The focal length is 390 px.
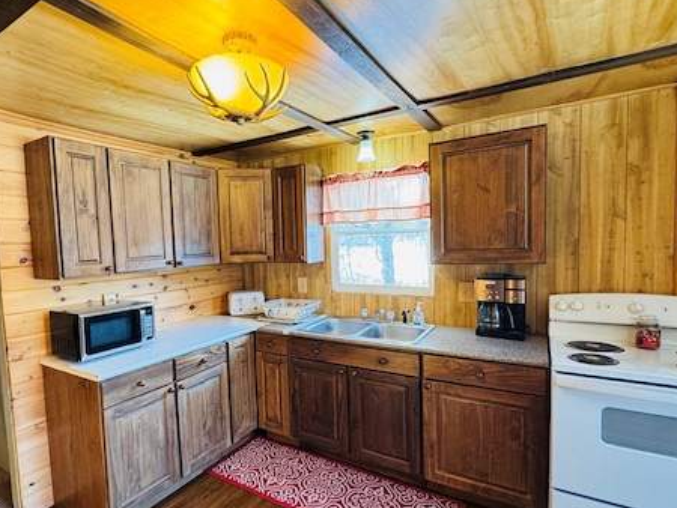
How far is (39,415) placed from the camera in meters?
2.07

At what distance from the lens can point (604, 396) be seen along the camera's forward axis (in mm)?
1927

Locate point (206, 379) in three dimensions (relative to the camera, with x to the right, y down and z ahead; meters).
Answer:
(-0.88, 0.84, 2.48)

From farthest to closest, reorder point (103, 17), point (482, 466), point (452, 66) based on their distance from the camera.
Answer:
point (482, 466), point (452, 66), point (103, 17)

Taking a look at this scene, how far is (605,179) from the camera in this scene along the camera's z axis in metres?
2.54

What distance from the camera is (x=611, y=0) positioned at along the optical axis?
59.2 inches

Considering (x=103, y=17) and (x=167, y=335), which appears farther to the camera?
(x=167, y=335)

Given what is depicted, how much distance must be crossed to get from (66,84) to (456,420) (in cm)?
268

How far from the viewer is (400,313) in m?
3.07

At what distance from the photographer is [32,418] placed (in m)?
2.03

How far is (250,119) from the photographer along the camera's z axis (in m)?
1.53

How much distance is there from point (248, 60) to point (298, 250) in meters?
1.87

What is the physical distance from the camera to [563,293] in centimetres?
261

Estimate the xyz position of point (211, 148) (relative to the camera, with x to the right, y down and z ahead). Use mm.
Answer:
(-1063, -872, 3155)

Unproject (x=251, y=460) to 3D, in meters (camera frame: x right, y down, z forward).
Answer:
(-0.62, 1.47, 2.68)

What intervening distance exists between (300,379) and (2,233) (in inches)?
80.7

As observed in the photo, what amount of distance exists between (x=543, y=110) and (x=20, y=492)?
3.86m

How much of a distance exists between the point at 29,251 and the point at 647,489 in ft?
10.8

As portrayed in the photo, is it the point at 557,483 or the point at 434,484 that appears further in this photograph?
the point at 434,484

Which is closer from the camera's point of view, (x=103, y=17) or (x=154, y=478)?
(x=103, y=17)

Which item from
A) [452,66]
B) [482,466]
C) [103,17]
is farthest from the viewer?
[482,466]

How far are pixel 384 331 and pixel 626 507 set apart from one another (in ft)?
5.10

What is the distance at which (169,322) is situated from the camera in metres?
2.96
